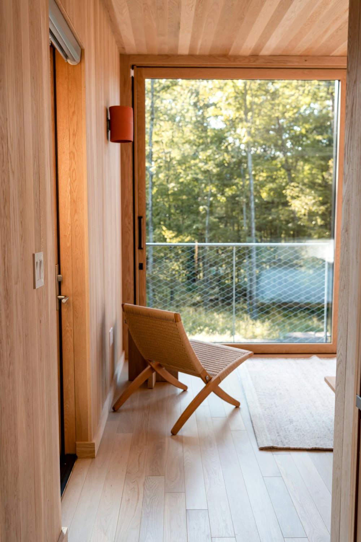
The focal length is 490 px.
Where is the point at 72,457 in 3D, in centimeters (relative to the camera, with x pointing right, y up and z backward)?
(-57, -98, -256)

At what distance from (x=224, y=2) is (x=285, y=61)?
1229mm

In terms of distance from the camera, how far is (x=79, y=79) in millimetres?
2350

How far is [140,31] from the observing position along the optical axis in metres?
3.46

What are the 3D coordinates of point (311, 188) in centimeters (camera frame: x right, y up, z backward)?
(115, 73, -427)

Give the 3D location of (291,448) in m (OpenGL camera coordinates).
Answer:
(0.61, -0.98, -2.69)

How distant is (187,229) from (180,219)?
0.34ft

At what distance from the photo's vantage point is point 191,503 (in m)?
2.18

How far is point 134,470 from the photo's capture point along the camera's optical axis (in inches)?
96.5

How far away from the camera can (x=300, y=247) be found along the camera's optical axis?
14.2ft

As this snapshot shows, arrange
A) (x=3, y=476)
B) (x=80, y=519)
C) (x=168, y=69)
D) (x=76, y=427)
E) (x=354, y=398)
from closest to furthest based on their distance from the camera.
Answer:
1. (x=3, y=476)
2. (x=354, y=398)
3. (x=80, y=519)
4. (x=76, y=427)
5. (x=168, y=69)

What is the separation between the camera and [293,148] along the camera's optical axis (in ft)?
13.7

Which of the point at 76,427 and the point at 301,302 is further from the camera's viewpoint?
the point at 301,302

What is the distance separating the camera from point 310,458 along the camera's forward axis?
2.60 metres

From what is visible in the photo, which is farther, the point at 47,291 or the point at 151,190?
the point at 151,190

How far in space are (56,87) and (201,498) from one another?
6.73ft

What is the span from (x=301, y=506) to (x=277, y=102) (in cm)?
319

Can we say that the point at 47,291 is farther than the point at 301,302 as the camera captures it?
No

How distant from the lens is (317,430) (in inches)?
114

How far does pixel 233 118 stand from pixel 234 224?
0.90 meters

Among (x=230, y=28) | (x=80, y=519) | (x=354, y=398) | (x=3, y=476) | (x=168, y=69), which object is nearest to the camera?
(x=3, y=476)

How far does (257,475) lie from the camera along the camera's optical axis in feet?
7.96

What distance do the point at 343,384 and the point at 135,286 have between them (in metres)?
2.87
